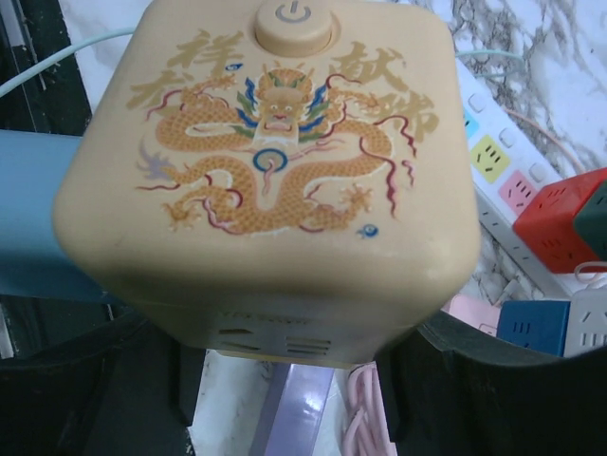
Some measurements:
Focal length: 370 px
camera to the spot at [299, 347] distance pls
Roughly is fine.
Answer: In camera coordinates, the spot at [299, 347] has a depth of 8cm.
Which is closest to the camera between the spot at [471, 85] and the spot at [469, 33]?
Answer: Between the spot at [469, 33] and the spot at [471, 85], the nearer to the camera turns out to be the spot at [471, 85].
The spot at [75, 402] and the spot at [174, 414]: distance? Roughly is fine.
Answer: The spot at [75, 402] and the spot at [174, 414] sit about 5cm from each other.
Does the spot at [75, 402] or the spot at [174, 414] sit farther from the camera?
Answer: From the camera's viewpoint, the farther of the spot at [75, 402] and the spot at [174, 414] is the spot at [174, 414].
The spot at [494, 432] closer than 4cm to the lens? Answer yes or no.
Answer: No
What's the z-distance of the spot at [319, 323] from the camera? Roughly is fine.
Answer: The spot at [319, 323] appears at a camera distance of 6cm.
